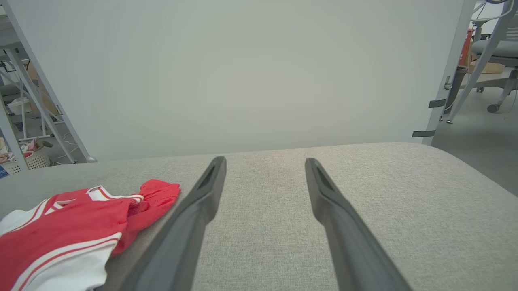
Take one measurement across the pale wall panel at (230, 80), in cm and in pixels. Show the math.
Actual size: about 116.1 cm
Edge pixels: (48, 80), (440, 80)
Size in the image = 440 - 48 = 392 px
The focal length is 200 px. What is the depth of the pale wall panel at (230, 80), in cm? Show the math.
Depth = focal length * actual size / size in the image = 200 * 116.1 / 392 = 59.2 cm
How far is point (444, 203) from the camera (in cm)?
25.2
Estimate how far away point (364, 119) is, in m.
0.565
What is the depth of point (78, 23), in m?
0.523
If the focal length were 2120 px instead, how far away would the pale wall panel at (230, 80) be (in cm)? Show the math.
Depth = focal length * actual size / size in the image = 2120 * 116.1 / 392 = 627.9 cm
